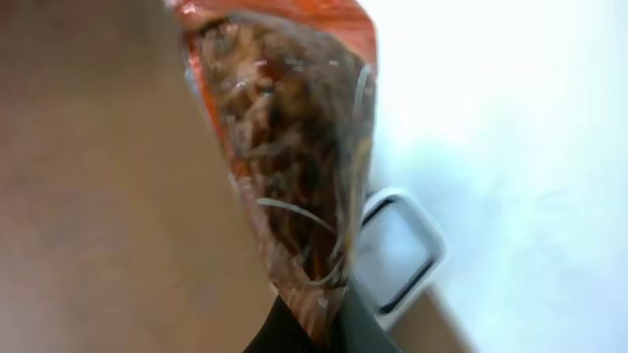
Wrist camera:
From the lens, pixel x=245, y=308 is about 27 centimetres away.
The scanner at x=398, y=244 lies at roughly 27 centimetres from the camera.
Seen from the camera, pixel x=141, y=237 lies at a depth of 25 centimetres.
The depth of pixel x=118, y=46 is 30 centimetres.
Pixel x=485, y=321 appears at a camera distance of 30 centimetres.
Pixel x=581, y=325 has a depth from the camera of 24 centimetres.
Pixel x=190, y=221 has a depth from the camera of 27 centimetres.
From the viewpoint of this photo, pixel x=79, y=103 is 26 centimetres away.
